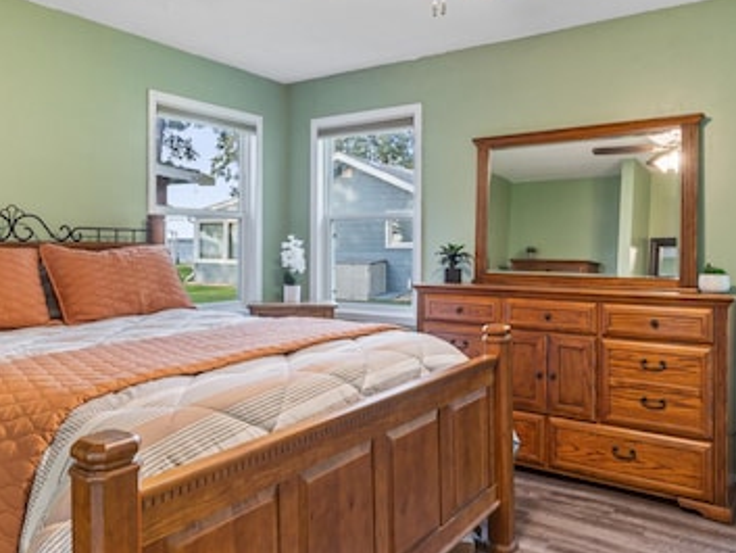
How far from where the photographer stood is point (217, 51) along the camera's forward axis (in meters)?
4.08

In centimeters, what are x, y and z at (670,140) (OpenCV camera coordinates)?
(162, -73, 329)

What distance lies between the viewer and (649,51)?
3347 millimetres

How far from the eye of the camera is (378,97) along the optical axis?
14.5 feet

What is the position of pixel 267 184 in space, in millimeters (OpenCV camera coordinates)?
(-752, -703, 4736)

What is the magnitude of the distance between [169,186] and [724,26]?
3.36 m

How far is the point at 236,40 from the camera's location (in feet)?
12.7

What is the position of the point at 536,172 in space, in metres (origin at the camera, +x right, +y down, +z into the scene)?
(1.02, -0.63, 3.73)

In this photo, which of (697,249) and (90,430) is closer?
(90,430)

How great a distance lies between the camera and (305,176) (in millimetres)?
4805

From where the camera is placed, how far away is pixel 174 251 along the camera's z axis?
4.23m

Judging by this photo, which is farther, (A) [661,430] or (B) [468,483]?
(A) [661,430]

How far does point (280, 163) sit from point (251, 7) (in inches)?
63.5

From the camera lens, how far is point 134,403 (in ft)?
4.88

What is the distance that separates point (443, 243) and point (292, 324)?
176 cm

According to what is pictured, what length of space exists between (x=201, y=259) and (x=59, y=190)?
1149 millimetres

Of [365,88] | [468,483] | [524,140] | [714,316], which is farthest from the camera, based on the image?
[365,88]

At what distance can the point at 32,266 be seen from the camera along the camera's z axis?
2.86 metres

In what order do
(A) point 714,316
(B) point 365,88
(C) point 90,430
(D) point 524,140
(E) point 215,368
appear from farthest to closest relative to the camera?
(B) point 365,88
(D) point 524,140
(A) point 714,316
(E) point 215,368
(C) point 90,430

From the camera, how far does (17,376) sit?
1.67 metres

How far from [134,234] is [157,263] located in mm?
645

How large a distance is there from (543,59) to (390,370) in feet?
8.22
